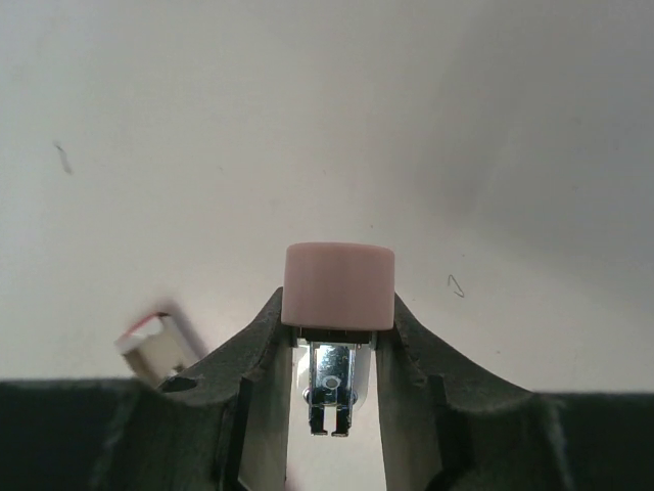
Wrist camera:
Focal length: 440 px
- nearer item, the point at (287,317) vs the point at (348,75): the point at (287,317)
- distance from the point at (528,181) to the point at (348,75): 10cm
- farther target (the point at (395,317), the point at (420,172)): the point at (420,172)
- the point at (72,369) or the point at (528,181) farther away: the point at (72,369)
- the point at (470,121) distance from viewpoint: 21cm
